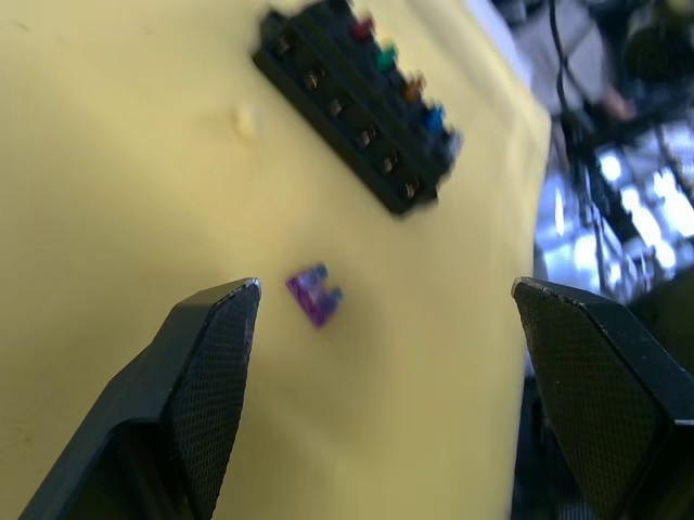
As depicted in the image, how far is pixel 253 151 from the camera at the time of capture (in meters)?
0.149

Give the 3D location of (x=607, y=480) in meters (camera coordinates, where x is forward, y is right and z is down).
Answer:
(0.067, 0.042, 0.035)

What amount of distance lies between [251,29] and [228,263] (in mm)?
109

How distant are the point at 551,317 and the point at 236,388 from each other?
6.4 cm

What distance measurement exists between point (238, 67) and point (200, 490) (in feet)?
0.477

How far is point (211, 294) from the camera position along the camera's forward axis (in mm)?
83

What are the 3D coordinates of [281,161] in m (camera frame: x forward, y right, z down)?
(0.158, -0.024, -0.036)

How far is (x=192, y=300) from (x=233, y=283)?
0.55 inches

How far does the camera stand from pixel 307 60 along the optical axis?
0.170 m

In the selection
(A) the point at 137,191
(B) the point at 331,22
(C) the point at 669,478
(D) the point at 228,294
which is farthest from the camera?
(B) the point at 331,22

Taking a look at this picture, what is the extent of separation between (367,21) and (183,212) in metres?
0.121

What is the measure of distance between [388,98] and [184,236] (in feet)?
0.352

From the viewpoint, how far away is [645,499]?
6.2 centimetres

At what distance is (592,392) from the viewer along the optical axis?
2.78 inches

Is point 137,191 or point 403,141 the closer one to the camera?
point 137,191

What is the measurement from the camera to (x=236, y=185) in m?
0.135

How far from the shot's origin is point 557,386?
8.2cm

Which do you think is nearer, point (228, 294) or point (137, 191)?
point (228, 294)

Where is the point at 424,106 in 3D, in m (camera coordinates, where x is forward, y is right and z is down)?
(0.191, 0.035, -0.069)

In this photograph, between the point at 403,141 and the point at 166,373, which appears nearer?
the point at 166,373

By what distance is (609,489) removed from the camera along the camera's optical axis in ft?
0.219

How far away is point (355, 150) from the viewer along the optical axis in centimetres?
18.1

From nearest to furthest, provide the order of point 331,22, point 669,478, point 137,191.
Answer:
point 669,478 < point 137,191 < point 331,22
